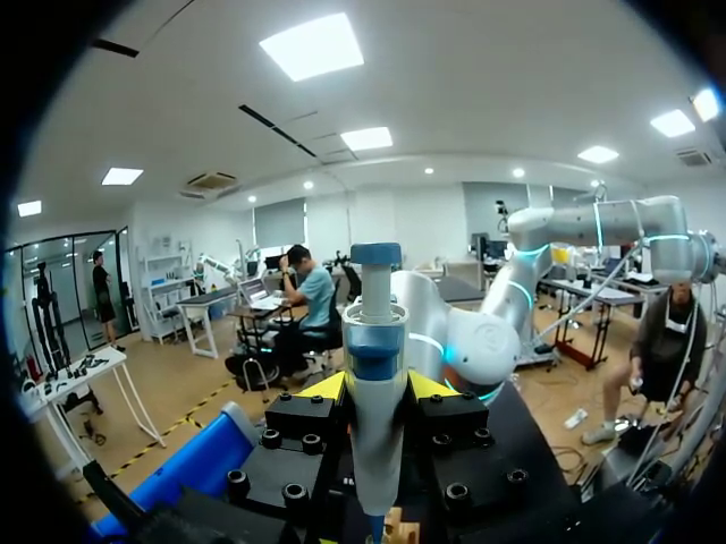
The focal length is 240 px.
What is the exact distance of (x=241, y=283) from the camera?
1956 mm

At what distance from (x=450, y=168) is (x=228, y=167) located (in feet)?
12.298

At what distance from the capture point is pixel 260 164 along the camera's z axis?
306.1 centimetres

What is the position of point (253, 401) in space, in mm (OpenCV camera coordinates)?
(-1047, 1027, 1720)

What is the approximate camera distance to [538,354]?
1.904 m

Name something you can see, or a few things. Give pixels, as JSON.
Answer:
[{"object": "pipette", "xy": [374, 341]}]

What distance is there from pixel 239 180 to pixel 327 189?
1.983m

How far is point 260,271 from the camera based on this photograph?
298.1cm

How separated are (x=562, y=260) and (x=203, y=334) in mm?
6490

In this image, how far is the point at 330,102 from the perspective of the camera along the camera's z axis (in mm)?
1799

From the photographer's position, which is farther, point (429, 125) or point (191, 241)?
point (191, 241)

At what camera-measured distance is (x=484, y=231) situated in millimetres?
4964

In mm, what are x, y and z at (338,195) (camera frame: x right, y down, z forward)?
(-823, -2026, 5252)

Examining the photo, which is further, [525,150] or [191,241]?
[191,241]

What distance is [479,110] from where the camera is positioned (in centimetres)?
192.7

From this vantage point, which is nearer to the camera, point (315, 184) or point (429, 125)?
point (429, 125)

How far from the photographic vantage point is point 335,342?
71.15 inches

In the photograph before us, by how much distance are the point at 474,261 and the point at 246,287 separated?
4.479m
